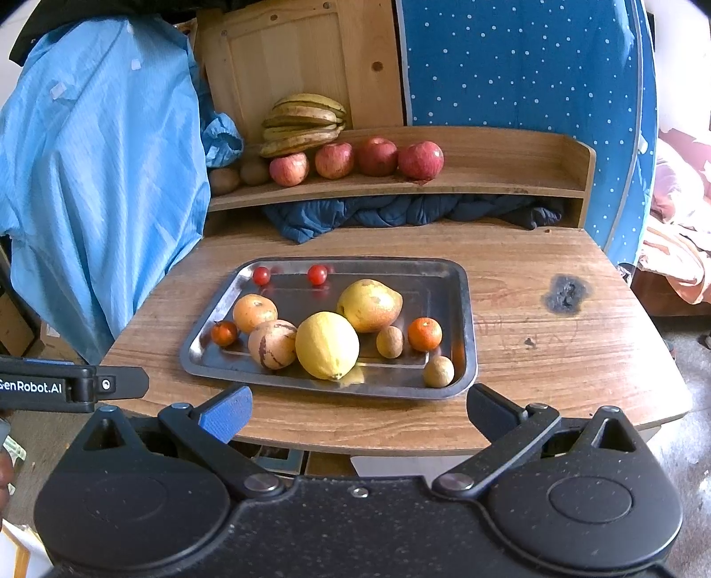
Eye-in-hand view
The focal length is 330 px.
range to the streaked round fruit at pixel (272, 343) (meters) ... 0.29
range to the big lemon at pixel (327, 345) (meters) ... 0.27
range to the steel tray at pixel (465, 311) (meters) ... 0.33
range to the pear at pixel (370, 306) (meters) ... 0.31
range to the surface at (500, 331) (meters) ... 0.32
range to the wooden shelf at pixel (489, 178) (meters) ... 0.47
